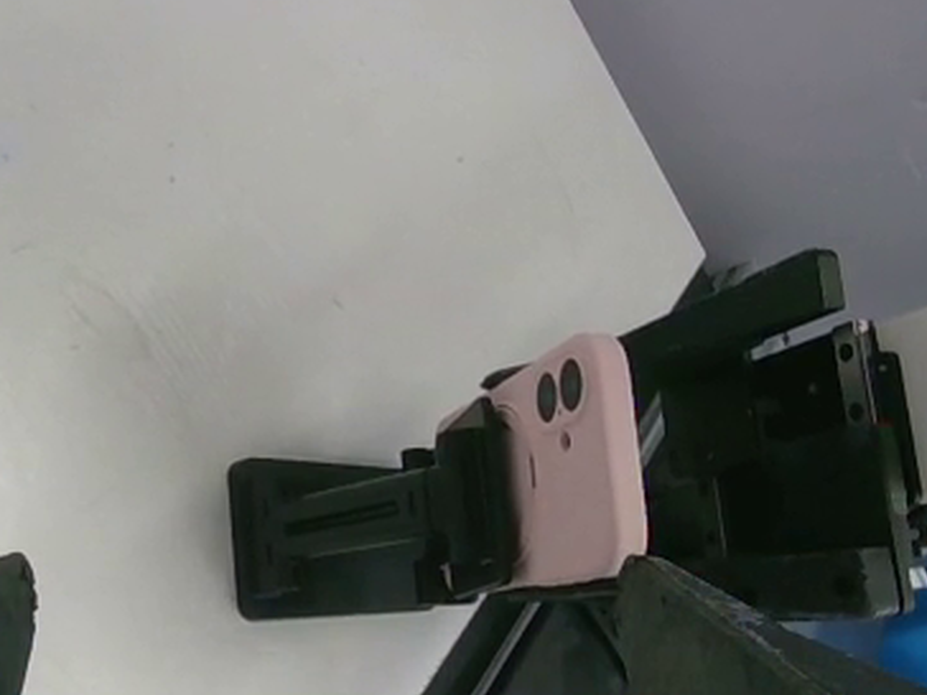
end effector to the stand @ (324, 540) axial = 14.5 centimeters
